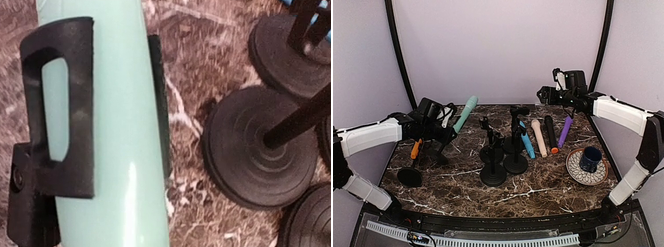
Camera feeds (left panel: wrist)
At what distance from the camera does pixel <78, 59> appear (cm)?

approx. 7.0 centimetres

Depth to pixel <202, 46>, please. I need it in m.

approx. 0.297 metres

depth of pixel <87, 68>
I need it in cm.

approx. 7.1 centimetres

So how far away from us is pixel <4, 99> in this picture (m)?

approx. 0.252 metres

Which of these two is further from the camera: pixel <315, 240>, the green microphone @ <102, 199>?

pixel <315, 240>

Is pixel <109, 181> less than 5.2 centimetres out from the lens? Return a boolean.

false

